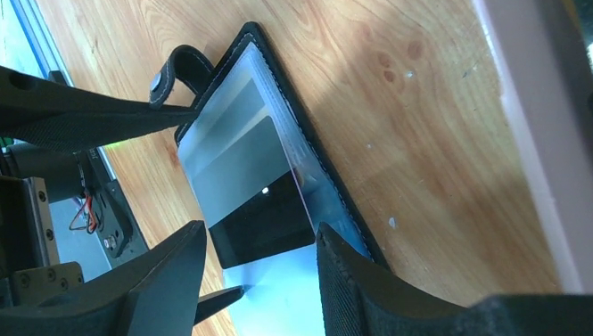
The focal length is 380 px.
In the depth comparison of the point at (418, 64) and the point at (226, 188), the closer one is the point at (418, 64).
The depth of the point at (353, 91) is 0.138 metres.
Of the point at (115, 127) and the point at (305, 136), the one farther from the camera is the point at (115, 127).
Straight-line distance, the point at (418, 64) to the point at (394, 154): 0.030 metres.
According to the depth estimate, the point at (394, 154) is 0.132 metres from the camera.
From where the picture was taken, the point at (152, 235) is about 0.312 metres away.
